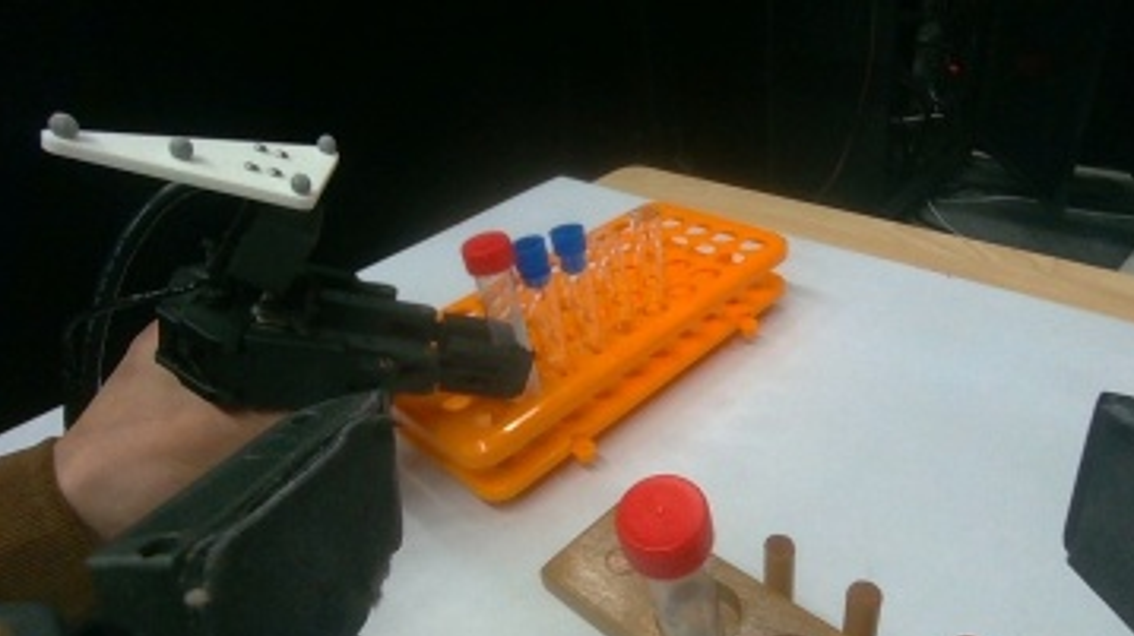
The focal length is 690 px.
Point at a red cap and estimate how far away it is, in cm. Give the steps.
Pixel: (663, 526)
Edge pixels: (663, 476), (663, 577)
Apparent span = 577 - 476 = 101 px
Actual span: about 2.2 cm
Depth = focal length * actual span / apparent span = 690 * 2.2 / 101 = 15.0 cm
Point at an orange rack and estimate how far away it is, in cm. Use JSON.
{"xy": [492, 438], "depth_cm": 30.6}
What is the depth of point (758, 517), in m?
0.314
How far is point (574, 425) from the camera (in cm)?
34.4
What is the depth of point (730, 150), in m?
1.664
